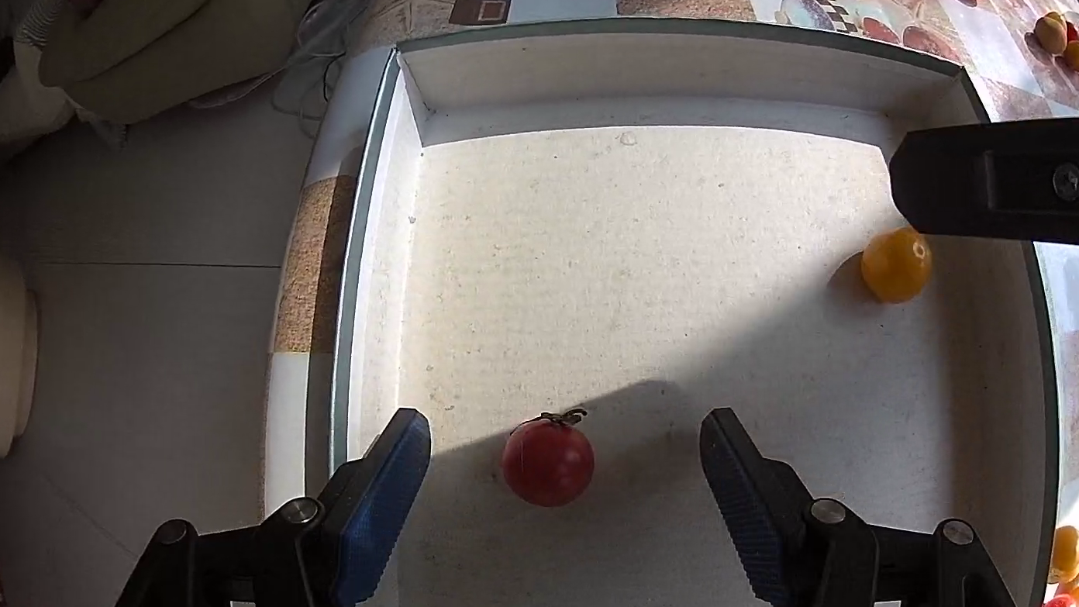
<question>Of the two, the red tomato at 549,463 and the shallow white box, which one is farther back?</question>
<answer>The shallow white box.</answer>
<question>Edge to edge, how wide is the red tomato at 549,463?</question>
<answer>0.9 in.</answer>
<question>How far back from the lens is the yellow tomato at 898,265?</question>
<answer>4.6 in.</answer>
